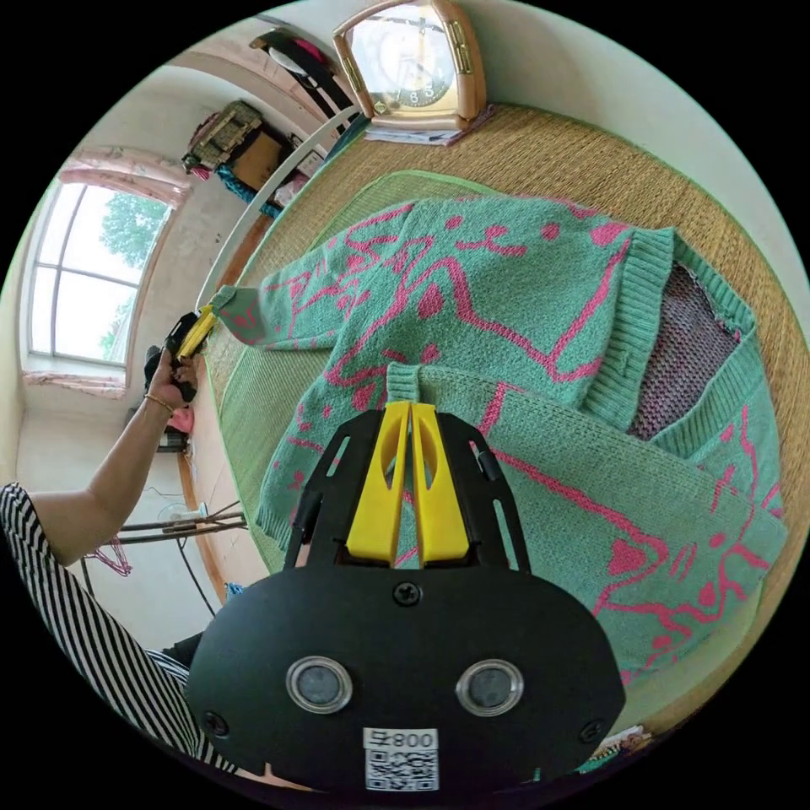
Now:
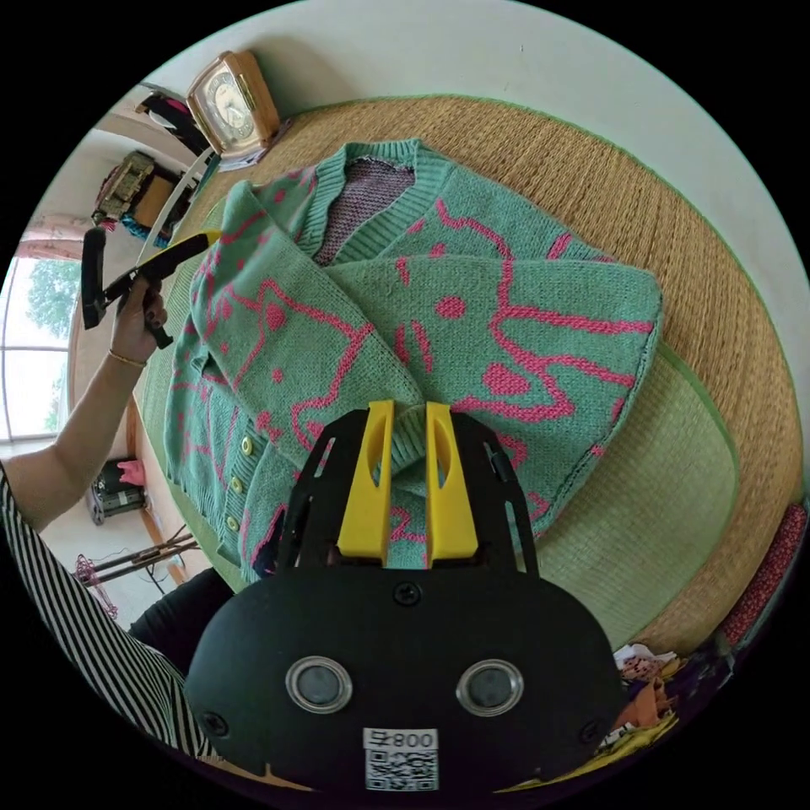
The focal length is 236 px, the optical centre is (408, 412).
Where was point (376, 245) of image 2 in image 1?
[699, 435]
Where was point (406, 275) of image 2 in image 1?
[716, 504]
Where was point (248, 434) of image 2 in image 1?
hidden
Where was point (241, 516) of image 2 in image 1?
hidden
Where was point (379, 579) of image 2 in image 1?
on the gripper
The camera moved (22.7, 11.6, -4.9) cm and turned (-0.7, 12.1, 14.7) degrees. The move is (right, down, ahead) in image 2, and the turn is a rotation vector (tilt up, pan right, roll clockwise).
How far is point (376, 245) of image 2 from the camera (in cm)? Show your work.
In image 1: (699, 435)
Lens distortion: too large to triangulate
Depth ≈ 18.6 cm
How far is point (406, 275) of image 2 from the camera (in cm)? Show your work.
In image 1: (716, 504)
Lens distortion: too large to triangulate
Depth ≈ 16.7 cm
